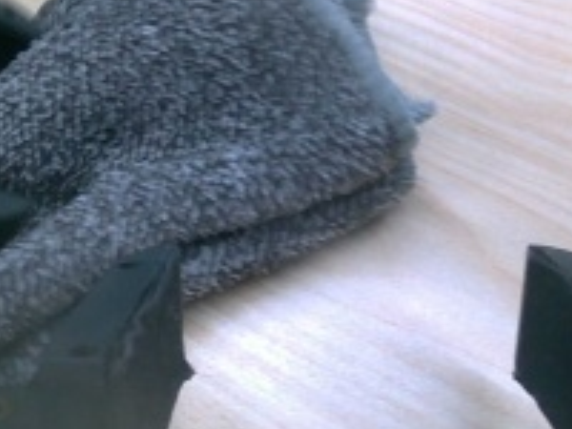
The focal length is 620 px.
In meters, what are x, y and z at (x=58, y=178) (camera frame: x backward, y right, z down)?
(-0.123, -0.045, -0.007)

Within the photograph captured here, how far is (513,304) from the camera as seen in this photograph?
13.7 centimetres

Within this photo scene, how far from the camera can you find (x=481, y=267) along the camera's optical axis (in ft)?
0.469

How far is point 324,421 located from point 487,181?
7.2 centimetres

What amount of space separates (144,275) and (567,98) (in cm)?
12.9

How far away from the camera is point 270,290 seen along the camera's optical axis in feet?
0.479

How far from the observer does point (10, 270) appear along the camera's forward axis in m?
0.105

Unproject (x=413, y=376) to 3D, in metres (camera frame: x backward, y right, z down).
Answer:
(-0.132, 0.027, 0.035)

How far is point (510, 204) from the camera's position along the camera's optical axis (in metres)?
0.151

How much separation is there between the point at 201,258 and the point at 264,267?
0.069 ft

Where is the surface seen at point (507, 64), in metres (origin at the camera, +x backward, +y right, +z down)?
(-0.173, 0.061, -0.041)

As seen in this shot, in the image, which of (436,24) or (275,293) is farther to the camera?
(436,24)

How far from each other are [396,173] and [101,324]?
0.079m

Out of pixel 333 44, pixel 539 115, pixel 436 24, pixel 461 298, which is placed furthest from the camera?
pixel 436 24

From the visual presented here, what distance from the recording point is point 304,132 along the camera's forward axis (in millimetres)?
120

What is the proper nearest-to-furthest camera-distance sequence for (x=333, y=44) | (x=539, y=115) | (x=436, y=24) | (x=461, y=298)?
1. (x=333, y=44)
2. (x=461, y=298)
3. (x=539, y=115)
4. (x=436, y=24)

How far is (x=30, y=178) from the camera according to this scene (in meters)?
0.122

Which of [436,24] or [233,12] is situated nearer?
[233,12]

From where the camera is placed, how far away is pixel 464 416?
0.126 meters

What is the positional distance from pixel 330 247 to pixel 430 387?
0.133 ft

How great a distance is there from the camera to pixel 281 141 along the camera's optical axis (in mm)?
120
